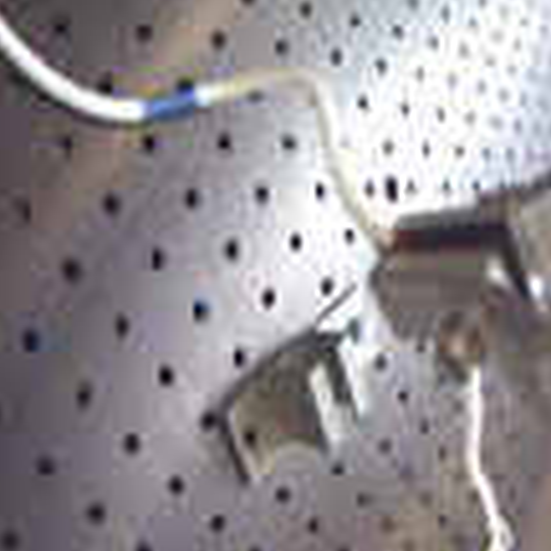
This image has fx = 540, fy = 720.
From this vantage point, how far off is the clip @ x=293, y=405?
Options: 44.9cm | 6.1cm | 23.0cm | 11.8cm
23.0cm
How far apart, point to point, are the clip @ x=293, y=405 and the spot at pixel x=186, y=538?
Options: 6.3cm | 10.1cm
6.3cm
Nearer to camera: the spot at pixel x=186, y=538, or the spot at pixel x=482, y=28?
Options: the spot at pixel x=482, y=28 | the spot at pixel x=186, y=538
the spot at pixel x=186, y=538
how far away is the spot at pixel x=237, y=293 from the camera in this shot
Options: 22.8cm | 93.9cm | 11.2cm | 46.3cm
22.8cm
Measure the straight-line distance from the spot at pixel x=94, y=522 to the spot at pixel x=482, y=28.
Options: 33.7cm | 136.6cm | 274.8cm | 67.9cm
33.7cm
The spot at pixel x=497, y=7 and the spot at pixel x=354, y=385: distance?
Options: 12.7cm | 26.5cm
26.5cm
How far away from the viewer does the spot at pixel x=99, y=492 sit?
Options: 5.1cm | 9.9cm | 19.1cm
19.1cm
